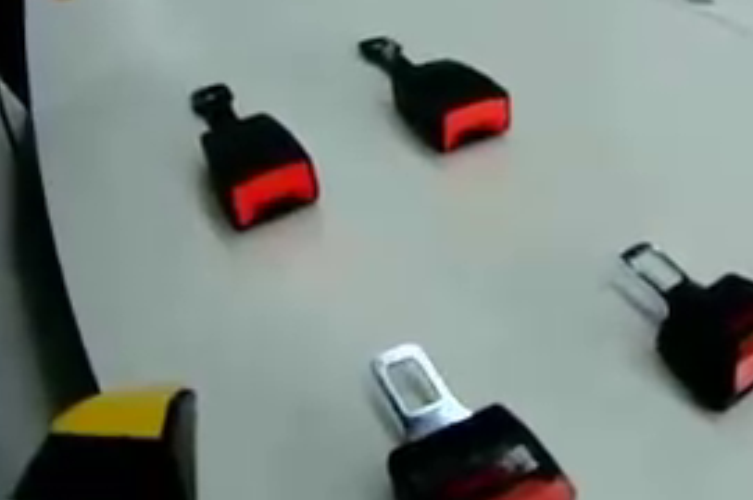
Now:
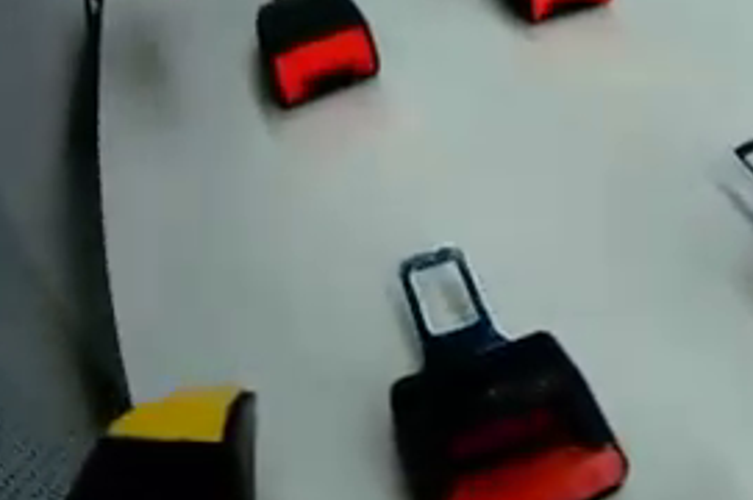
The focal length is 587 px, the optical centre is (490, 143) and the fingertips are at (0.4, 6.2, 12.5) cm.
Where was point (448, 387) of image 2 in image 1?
[434, 449]
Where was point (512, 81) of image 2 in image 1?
[430, 207]
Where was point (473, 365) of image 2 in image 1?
[447, 432]
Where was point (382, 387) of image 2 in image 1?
[378, 461]
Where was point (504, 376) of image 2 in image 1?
[475, 436]
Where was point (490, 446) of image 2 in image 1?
[473, 487]
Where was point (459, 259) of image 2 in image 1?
[419, 355]
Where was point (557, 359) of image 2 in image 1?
[510, 421]
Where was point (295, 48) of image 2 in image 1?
[249, 179]
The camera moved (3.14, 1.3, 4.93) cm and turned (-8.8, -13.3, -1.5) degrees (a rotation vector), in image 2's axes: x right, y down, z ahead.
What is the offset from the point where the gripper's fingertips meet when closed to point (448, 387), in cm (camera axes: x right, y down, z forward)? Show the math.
Same point in image 1: (434, 449)
Lens distortion: large, but it has little effect on this depth
Corrected for the turn = (434, 449) rotated by (8.8, 13.3, 1.5) degrees = (564, 343)
Disparity in x = 564 - 448 = 116 px
Pixels from centre = 564 - 490 = 74 px
Depth = (focal length · move right - pixels from centre · move ahead) / disparity = (587 · 3.14 - 74 · 4.93) / 116 = (1843.18 - 364.82) / 116 = 1478.36 / 116 = 12.7 cm
Right of the camera ≈ -1.0 cm
Down from the camera ≈ 5.7 cm
Offset = (right, down, depth) - fingertips = (-1.0, 5.7, 12.7) - (0.4, 6.2, 12.5) = (-1.4, -0.5, 0.2) cm
Between the fingers? yes
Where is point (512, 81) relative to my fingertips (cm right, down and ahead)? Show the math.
Same point in image 1: (430, 207)
Lens distortion: small
Corrected for the turn = (430, 207) rotated by (8.8, 13.3, 1.5) degrees = (567, 116)
Disparity in x = 567 - 512 = 55 px
Pixels from centre = 567 - 490 = 77 px
Depth = (focal length · move right - pixels from centre · move ahead) / disparity = (587 · 3.14 - 77 · 4.93) / 55 = (1843.18 - 379.61) / 55 = 1463.57 / 55 = 26.6 cm
Right of the camera = (x - centre x) · depth / focal length = (512 - 490) · 26.6 / 587 = 1.0 cm
Down from the camera = (y - centre y) · depth / focal length = (81 - 143) · 26.6 / 587 = -2.8 cm
Offset = (right, down, depth) - fingertips = (1.0, -2.8, 26.6) - (0.4, 6.2, 12.5) = (0.6, -9.0, 14.1) cm
Between the fingers? no
